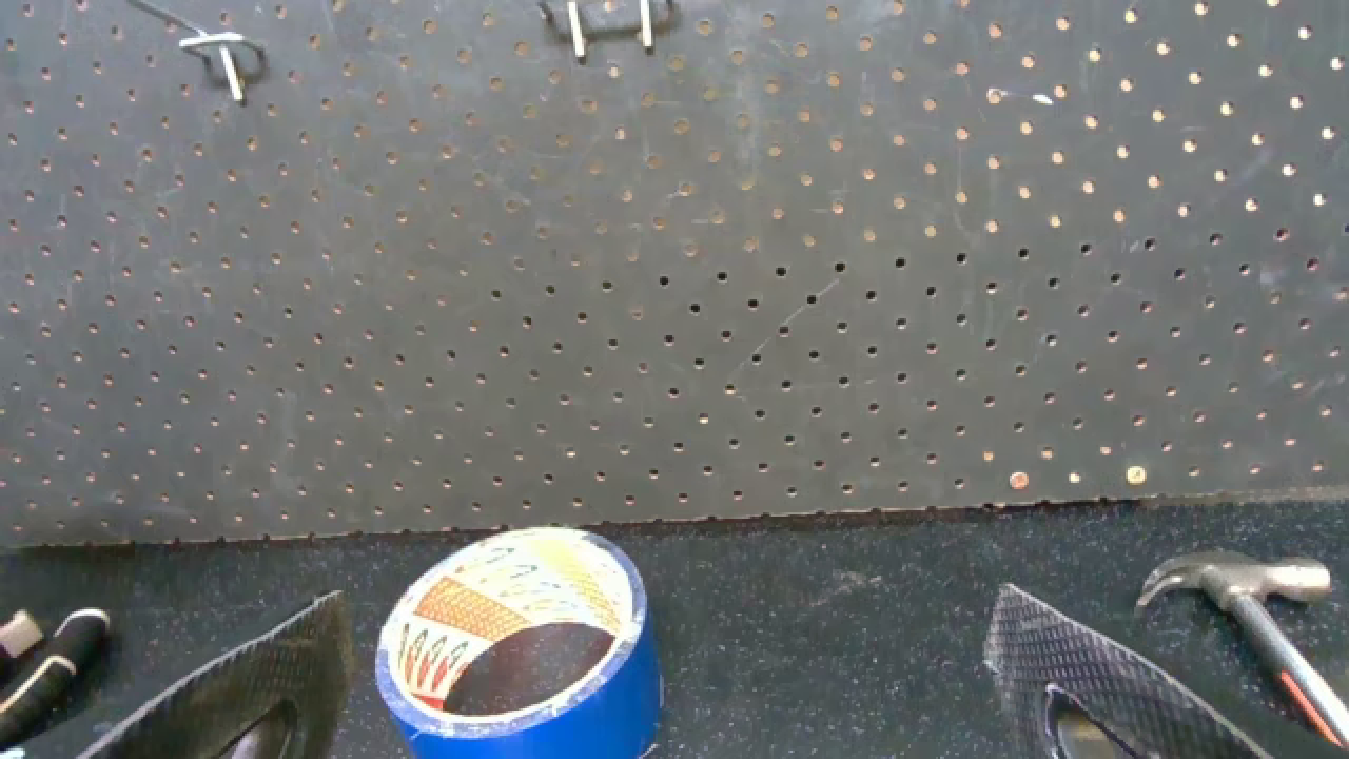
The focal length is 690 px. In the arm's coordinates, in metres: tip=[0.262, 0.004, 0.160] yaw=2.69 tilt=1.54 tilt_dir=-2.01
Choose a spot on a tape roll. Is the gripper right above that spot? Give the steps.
Tape roll: at (517, 675)
Going straight down, the gripper lands: below the image
Error right in the image ≈ -0.079 m
Error up in the image ≈ 0.106 m
Image right, in the arm's axes = (cos(yaw), sin(yaw)) = (cos(2.69), sin(2.69)) = (-0.900, 0.436)
Image up, in the arm's axes = (-sin(yaw), cos(yaw)) = (-0.436, -0.900)
Move = error right × image right + error up × image up = -0.079 × (-0.900, 0.436) + 0.106 × (-0.436, -0.900) = (0.025, -0.130) m
Target = tip + move = (0.262, 0.004) + (0.025, -0.130) = (0.287, -0.126) m
Length of the move = √(0.025² + (-0.130)²) = 0.132 m
Lined up (within 0.02 m)? 0.132 ≥ 0.02, so no
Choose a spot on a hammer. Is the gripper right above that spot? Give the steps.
Hammer: at (1225, 572)
Going straight down, the gripper lands: below the image
Error right in the image ≈ 0.197 m
Error up in the image ≈ 0.127 m
Image right, in the arm's axes = (cos(yaw), sin(yaw)) = (cos(2.69), sin(2.69)) = (-0.900, 0.436)
Image up, in the arm's axes = (-sin(yaw), cos(yaw)) = (-0.436, -0.900)
Move = error right × image right + error up × image up = 0.197 × (-0.900, 0.436) + 0.127 × (-0.436, -0.900) = (-0.233, -0.028) m
Target = tip + move = (0.262, 0.004) + (-0.233, -0.028) = (0.029, -0.024) m
Length of the move = √((-0.233)² + (-0.028)²) = 0.235 m
Lined up (within 0.02 m)? 0.235 ≥ 0.02, so no
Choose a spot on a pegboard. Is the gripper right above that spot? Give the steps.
Pegboard: at (873, 254)
Going straight down, the gripper lands: below the image
Error right in the image ≈ 0.079 m
Error up in the image ≈ 0.216 m
Image right, in the arm's axes = (cos(yaw), sin(yaw)) = (cos(2.69), sin(2.69)) = (-0.900, 0.436)
Image up, in the arm's axes = (-sin(yaw), cos(yaw)) = (-0.436, -0.900)
Move = error right × image right + error up × image up = 0.079 × (-0.900, 0.436) + 0.216 × (-0.436, -0.900) = (-0.165, -0.160) m
Target = tip + move = (0.262, 0.004) + (-0.165, -0.160) = (0.097, -0.156) m
Length of the move = √((-0.165)² + (-0.160)²) = 0.230 m
Lined up (within 0.02 m)? 0.230 ≥ 0.02, so no
